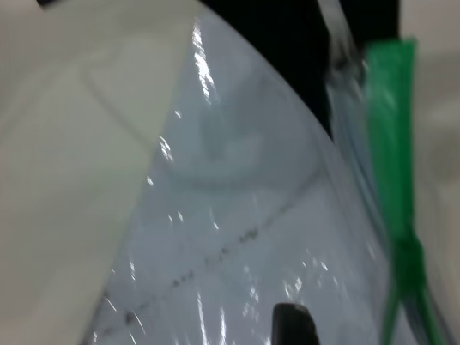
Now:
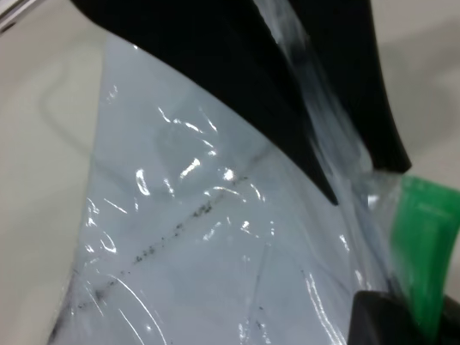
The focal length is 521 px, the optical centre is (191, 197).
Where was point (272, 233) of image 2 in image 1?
[305, 262]
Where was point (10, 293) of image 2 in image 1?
[43, 282]
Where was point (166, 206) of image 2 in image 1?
[206, 221]
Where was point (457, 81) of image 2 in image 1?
out of view
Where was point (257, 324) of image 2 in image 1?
out of view
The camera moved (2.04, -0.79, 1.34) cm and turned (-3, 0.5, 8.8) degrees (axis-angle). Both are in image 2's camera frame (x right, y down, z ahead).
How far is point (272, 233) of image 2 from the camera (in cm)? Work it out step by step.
In image 1: (305, 262)
Lens distortion: small
With the camera's turn undone = (305, 262) rotated by (3, -0.5, -8.8) degrees = (306, 217)
Disparity in x = 306 - 272 = 34 px
Pixels from centre = 306 - 191 = 115 px
Depth = (focal length * move right - pixels from centre * move ahead) / disparity = (521 * 2.04 - 115 * 1.34) / 34 = (1062.84 - 154.1) / 34 = 908.74 / 34 = 26.7 cm
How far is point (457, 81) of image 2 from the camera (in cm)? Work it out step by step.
In image 1: out of view, so can't triangulate
Depth ≈ 24.0 cm
